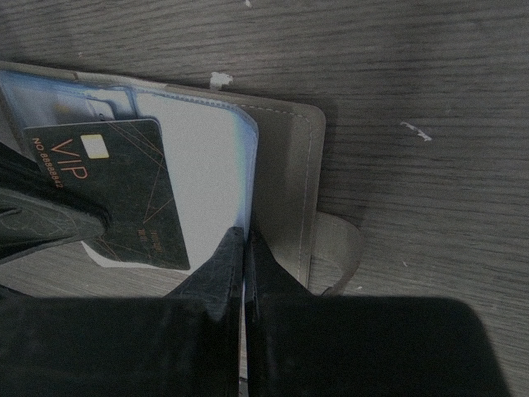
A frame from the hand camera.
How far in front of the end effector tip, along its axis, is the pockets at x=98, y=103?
The pockets at x=98, y=103 are 1.5 in ahead.
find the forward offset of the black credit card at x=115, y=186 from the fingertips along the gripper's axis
Roughly 0.9 in ahead of the tips.
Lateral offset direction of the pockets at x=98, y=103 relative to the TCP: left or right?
I'm going with left.
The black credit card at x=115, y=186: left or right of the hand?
left
